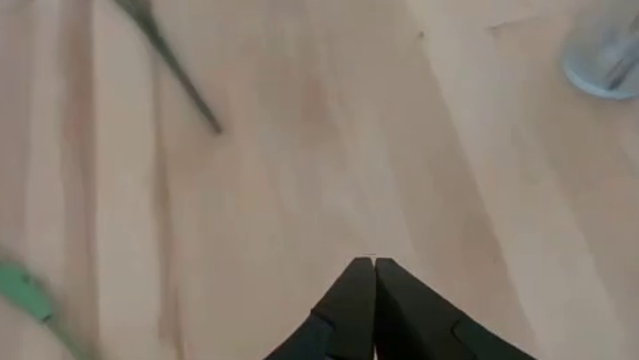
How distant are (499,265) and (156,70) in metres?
0.266

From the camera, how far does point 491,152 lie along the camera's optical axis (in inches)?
10.68

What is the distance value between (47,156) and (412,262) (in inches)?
9.89

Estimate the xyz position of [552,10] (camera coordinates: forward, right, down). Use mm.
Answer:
(310, 166, -120)

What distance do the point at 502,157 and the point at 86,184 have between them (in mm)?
266

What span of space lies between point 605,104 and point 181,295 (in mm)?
288

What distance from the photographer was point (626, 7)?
0.254 m

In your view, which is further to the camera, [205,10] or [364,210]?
[205,10]

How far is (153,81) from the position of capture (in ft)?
1.050

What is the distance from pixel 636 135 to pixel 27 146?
1.308 ft

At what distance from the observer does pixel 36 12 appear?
0.361 m

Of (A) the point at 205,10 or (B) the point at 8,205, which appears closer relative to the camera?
(B) the point at 8,205

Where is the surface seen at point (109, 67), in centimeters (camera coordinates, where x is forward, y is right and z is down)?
(32.9, -15.3, -8.2)

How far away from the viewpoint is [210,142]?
0.294 metres

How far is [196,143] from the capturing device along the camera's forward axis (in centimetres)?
29.5

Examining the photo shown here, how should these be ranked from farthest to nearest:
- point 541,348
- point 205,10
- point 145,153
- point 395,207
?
point 205,10, point 145,153, point 395,207, point 541,348

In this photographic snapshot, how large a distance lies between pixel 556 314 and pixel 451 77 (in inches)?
6.35

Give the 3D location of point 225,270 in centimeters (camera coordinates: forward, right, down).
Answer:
(25.8, -5.5, 5.3)

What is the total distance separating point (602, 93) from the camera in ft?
0.919

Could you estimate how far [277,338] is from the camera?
23.9 centimetres

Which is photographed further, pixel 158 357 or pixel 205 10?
pixel 205 10

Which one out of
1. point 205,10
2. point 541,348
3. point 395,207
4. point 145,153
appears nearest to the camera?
point 541,348

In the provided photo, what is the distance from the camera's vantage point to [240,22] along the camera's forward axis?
1.098 ft
